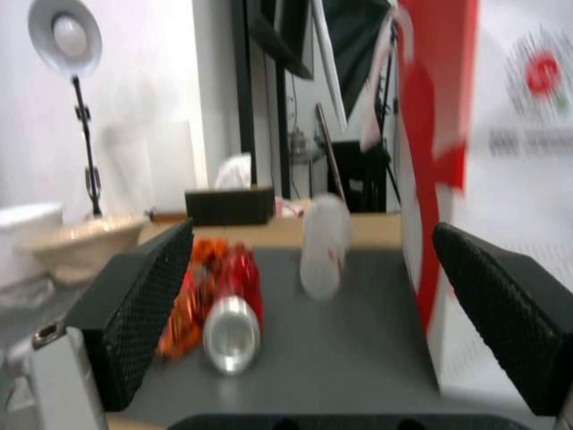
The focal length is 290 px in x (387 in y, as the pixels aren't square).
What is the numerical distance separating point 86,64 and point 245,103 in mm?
452

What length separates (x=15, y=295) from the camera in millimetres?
506

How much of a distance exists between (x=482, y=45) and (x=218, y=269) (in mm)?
406

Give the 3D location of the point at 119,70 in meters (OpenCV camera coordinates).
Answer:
(-0.513, -0.329, 0.872)

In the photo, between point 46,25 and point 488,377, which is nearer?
point 488,377

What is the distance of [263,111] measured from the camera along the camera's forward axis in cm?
116.8

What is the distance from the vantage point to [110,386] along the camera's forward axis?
0.244ft

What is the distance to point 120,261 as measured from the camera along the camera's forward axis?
0.093 m

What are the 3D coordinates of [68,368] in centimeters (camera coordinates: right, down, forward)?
(-5.0, 2.6, 6.5)

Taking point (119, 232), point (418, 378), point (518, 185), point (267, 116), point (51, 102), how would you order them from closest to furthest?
point (518, 185) < point (418, 378) < point (119, 232) < point (51, 102) < point (267, 116)

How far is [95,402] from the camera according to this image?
64 mm

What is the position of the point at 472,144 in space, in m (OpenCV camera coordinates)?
(0.137, -0.039, 0.210)

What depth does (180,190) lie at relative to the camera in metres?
0.879

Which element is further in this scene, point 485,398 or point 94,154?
point 94,154

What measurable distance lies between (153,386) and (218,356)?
0.226 feet

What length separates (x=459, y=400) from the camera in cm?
23.9

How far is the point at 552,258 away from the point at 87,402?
0.915 feet

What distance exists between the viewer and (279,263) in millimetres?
543

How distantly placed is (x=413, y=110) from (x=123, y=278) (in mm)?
295

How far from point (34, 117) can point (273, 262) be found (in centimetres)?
97.2

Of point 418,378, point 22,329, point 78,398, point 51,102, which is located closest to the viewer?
point 78,398

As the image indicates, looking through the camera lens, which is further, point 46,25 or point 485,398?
point 46,25

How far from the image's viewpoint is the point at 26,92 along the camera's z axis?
0.949 metres
